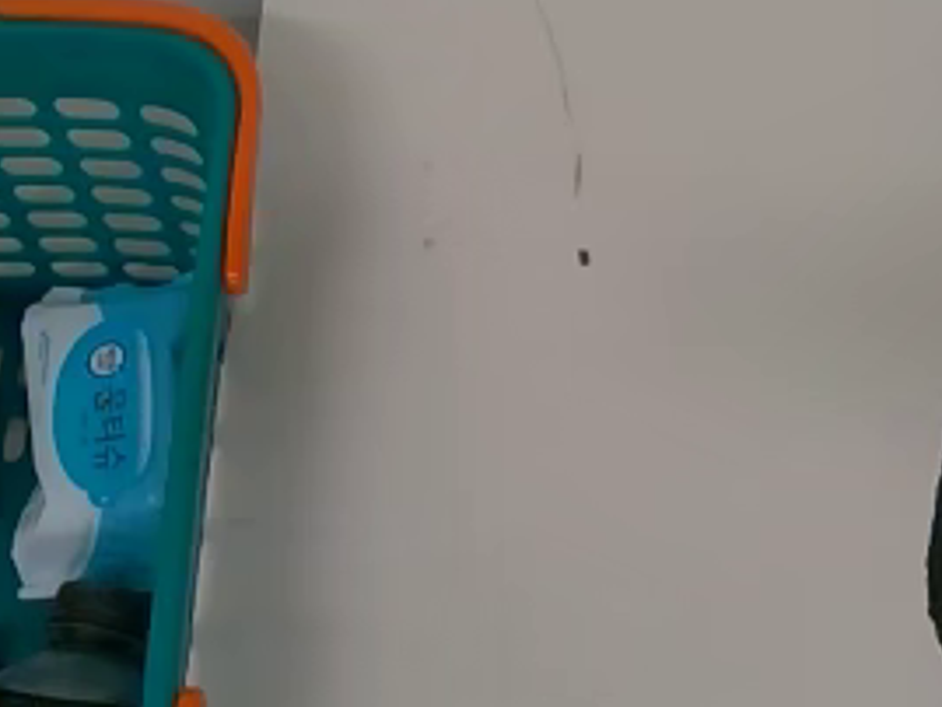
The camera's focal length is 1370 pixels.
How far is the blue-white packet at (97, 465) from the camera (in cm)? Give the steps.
Actual size ≈ 12.2 cm
Edge pixels: (94, 578), (104, 291)
Apparent size = √((104 - 94)² + (578 - 291)²) = 287 px
Depth = focal length · actual size / apparent size = 1370 · 12.2 / 287 = 58.2 cm
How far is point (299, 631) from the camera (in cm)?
43.8
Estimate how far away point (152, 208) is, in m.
0.582
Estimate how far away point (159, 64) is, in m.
0.502
